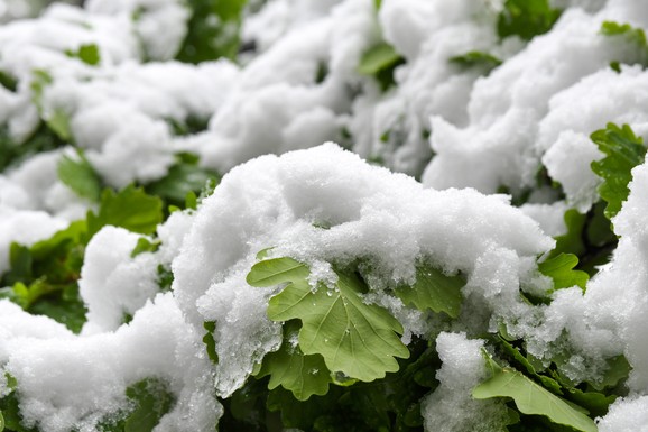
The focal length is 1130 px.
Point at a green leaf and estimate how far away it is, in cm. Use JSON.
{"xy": [333, 320], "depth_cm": 58.1}
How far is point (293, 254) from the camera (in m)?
0.607
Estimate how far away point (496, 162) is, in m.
0.816
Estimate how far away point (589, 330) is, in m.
0.607
